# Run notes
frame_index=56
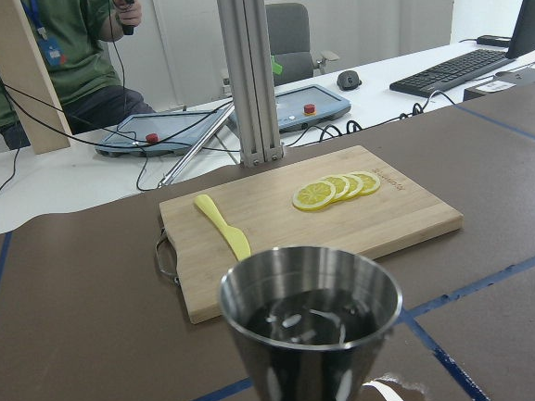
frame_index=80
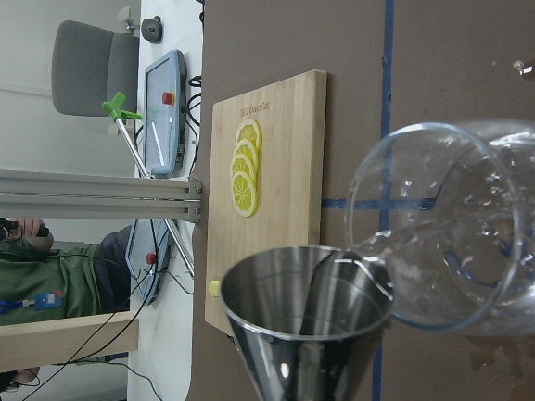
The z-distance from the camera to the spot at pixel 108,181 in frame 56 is 38.2 inches.
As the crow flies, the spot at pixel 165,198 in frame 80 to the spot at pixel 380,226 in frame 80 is 20.8 inches.
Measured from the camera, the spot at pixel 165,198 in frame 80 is 26.0 inches away.
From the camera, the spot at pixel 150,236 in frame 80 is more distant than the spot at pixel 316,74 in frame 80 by 26.1 inches.
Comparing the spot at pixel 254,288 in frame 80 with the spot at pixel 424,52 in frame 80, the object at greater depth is the spot at pixel 424,52 in frame 80.
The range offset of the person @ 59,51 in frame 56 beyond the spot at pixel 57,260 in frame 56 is 32.0 inches.
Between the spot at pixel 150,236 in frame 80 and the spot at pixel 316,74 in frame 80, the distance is 30.9 inches.
